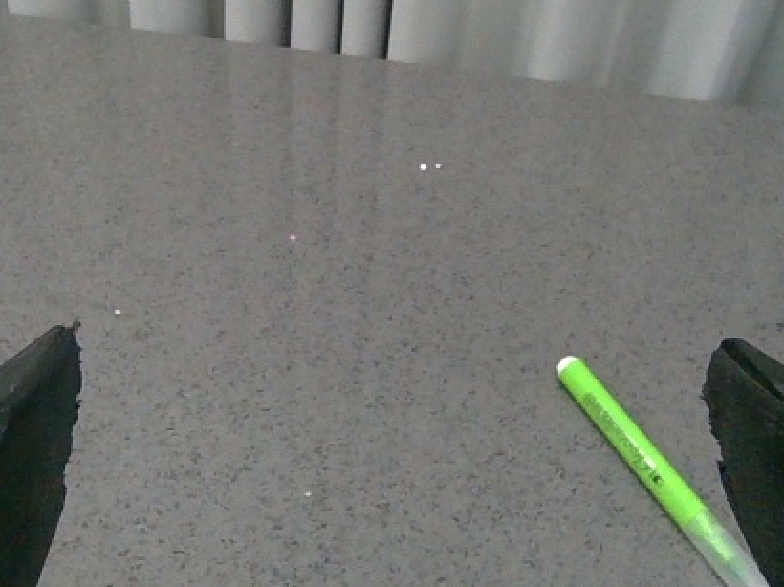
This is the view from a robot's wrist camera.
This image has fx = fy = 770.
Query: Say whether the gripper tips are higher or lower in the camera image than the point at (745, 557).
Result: higher
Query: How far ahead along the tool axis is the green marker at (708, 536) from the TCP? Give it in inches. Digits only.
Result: 5.0
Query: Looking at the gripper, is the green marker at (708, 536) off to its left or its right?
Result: right
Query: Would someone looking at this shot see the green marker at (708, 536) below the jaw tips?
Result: yes
